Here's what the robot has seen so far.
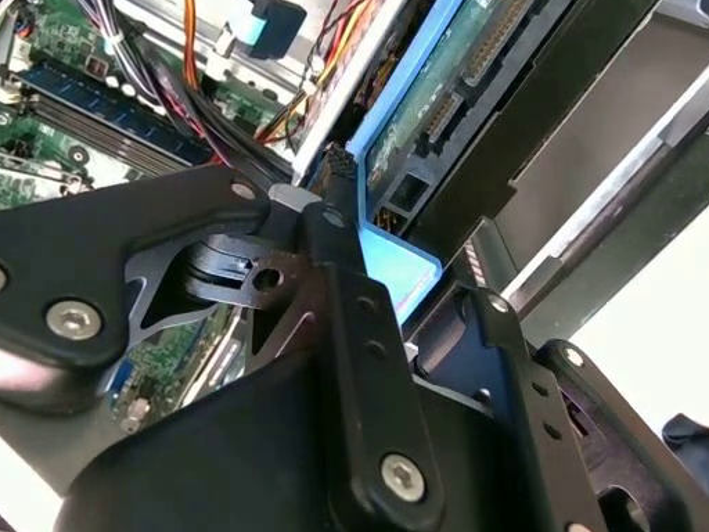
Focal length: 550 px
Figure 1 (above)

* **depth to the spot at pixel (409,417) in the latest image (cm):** 7.3
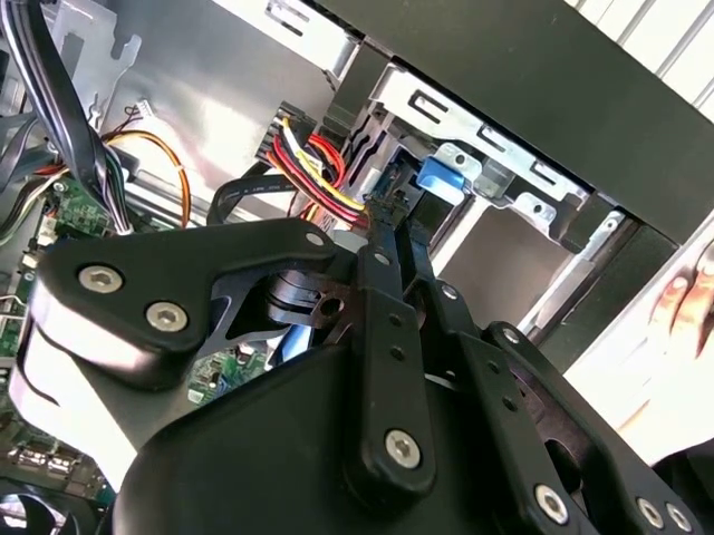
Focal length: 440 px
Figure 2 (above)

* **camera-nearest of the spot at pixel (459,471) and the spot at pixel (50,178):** spot at pixel (459,471)
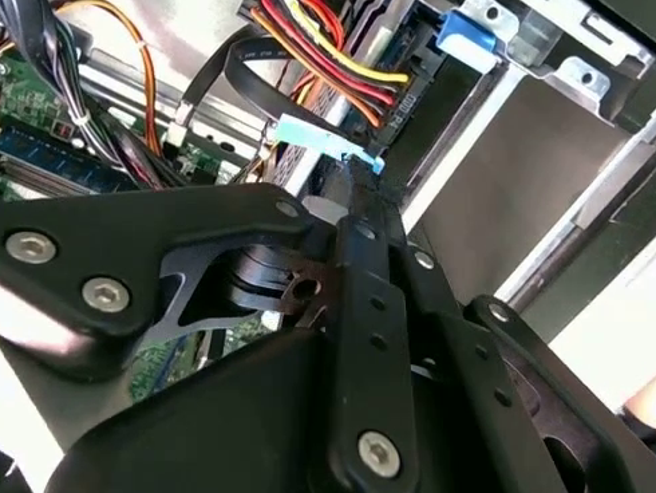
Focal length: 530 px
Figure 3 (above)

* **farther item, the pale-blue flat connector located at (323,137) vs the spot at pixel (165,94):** spot at pixel (165,94)
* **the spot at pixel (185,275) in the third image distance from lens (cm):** 9.7
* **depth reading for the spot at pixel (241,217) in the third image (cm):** 10.5
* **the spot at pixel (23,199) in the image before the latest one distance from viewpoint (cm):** 28.1
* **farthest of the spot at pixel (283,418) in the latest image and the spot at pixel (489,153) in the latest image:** spot at pixel (489,153) in the latest image
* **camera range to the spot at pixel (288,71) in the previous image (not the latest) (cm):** 27.9
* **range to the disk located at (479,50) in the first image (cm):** 12.7
